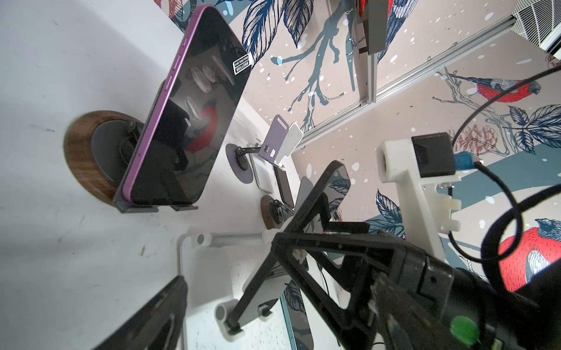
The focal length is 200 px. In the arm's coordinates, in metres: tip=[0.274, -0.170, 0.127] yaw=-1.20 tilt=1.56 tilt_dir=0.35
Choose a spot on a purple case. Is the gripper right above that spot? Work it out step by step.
Purple case: at (155, 117)
Going straight down, the gripper lands at: (118, 348)
Error right in the image ≈ -0.093 m, after correcting for the viewing angle (in raw pixels, the point is right of the landing spot)
Error up in the image ≈ 0.073 m
Image right, in the arm's axes = (cos(yaw), sin(yaw)) = (cos(-1.20), sin(-1.20)) = (0.362, -0.932)
Image up, in the arm's axes = (-sin(yaw), cos(yaw)) = (0.932, 0.362)
Move = error right × image right + error up × image up = -0.093 × (0.362, -0.932) + 0.073 × (0.932, 0.362) = (0.034, 0.113) m
Target = tip + move = (0.274, -0.170) + (0.034, 0.113) = (0.308, -0.057) m
Length of the move = √(0.034² + 0.113²) = 0.118 m
Lined up (within 0.02 m)? 0.118 ≥ 0.02, so no
